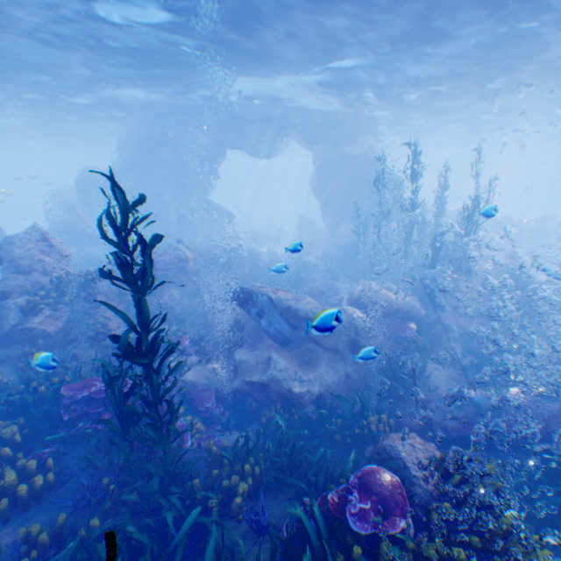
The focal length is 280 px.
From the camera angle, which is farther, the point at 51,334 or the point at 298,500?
the point at 51,334

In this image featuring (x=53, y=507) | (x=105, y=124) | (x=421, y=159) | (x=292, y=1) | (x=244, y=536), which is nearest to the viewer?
(x=244, y=536)

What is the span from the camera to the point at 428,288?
37.7 feet

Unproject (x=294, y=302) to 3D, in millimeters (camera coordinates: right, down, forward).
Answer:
(540, 889, 11156)

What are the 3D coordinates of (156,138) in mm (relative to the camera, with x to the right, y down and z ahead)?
(-10751, -12346, 24312)

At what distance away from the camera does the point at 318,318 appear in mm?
3479

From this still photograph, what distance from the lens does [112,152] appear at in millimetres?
47156

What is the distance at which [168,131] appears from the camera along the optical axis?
2412cm

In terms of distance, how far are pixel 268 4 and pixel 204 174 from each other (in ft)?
57.2

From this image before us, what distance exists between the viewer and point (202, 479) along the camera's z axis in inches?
256

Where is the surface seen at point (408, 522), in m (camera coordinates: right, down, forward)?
(1.97, 3.74, 4.32)

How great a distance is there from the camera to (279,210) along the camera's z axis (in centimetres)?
5931

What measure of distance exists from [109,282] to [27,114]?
2508 cm

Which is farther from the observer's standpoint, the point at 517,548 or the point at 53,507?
the point at 53,507

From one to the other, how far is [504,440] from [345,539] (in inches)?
189

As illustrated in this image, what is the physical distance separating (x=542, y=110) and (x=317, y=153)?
19.8 metres

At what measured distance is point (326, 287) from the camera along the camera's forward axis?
18.1 meters

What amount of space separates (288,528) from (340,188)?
25173 millimetres

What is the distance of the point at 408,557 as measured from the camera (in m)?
3.92

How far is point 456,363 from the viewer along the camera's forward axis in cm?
1004

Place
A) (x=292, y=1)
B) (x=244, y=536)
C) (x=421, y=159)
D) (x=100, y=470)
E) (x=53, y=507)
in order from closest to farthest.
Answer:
(x=244, y=536), (x=53, y=507), (x=100, y=470), (x=292, y=1), (x=421, y=159)

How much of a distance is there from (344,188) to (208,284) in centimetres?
1695

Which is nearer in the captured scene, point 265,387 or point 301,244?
point 301,244
